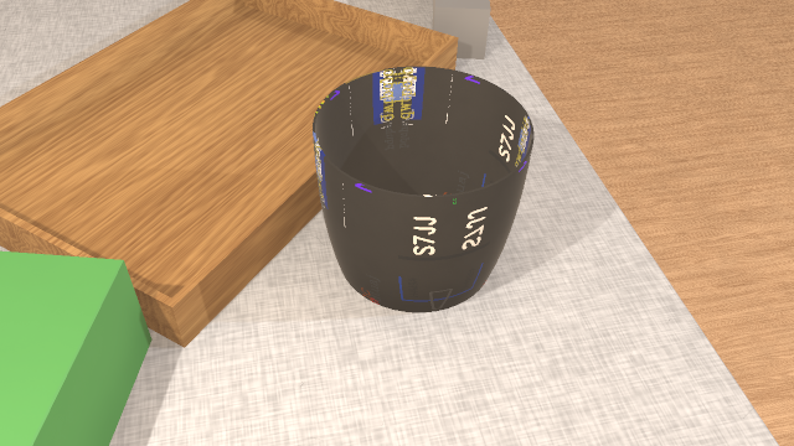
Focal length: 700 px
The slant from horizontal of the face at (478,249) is 85°.
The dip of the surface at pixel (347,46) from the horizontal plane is 1°.
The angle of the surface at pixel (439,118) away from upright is 3°.
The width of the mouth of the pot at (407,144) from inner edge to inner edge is 12.0 cm.
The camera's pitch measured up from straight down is 46°.
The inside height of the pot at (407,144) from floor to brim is 10.0 cm.
